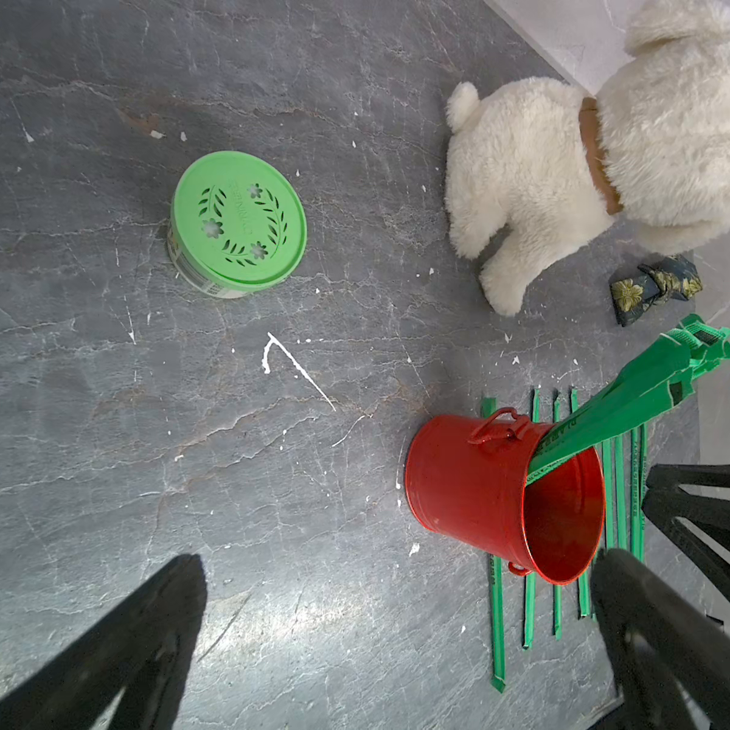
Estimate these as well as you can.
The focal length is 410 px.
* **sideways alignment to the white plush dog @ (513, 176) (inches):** right by 3.5
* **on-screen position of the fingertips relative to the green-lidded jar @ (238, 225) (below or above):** below
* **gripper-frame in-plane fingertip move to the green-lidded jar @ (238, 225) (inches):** left by 3.3, then up by 1.8
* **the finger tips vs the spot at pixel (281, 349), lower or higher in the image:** lower
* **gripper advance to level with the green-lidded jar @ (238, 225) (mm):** 153
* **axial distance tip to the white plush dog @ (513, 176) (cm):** 28.0
